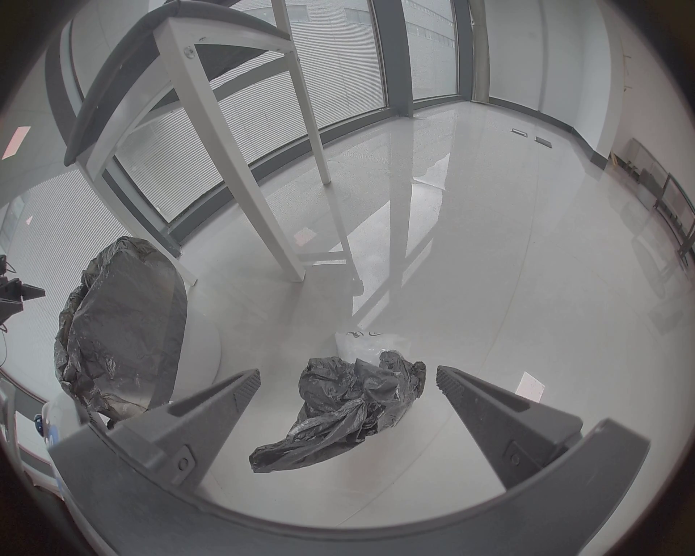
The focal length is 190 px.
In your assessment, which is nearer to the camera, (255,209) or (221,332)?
(255,209)

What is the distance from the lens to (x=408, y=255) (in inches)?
13.68

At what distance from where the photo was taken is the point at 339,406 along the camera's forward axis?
0.11m

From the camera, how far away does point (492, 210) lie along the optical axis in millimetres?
370

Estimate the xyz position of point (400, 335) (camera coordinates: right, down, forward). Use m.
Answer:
(0.085, 0.088, 0.269)

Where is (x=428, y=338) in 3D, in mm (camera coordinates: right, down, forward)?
(126, 92, 258)

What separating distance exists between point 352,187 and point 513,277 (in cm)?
46.1

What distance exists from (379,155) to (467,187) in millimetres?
336

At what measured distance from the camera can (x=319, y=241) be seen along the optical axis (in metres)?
0.41

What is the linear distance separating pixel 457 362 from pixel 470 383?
0.21 meters

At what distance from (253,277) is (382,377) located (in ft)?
1.20

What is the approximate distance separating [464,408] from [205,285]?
1.767 feet

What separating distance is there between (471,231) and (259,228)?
0.41 meters

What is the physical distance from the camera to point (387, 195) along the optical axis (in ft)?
1.52

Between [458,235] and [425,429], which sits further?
[458,235]

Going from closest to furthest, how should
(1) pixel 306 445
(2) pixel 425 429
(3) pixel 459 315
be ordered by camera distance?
1. (1) pixel 306 445
2. (2) pixel 425 429
3. (3) pixel 459 315

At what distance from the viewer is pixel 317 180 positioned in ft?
1.87

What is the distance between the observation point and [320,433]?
106 mm

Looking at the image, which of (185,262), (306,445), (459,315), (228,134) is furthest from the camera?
(185,262)

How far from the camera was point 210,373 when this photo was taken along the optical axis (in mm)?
261

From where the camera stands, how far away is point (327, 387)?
12.3 cm

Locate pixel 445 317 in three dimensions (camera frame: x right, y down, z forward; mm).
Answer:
(159, 63, 269)

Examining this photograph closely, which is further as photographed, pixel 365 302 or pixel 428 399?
pixel 365 302
